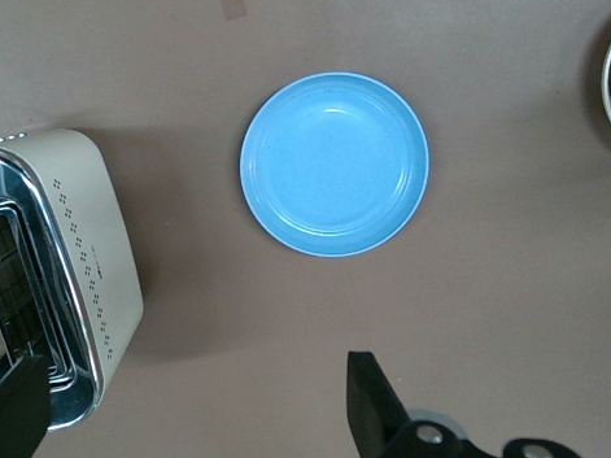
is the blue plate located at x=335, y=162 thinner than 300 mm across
yes
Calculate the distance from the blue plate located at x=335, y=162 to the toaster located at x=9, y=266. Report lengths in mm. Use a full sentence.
Measured point to point, the blue plate located at x=335, y=162 and the toaster located at x=9, y=266 are 338 mm apart.
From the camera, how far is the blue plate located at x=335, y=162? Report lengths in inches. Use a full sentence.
In camera coordinates, the blue plate located at x=335, y=162 has a depth of 21.6 in.
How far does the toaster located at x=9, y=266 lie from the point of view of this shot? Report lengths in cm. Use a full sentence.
Looking through the camera, the toaster located at x=9, y=266 is about 42.8 cm away.
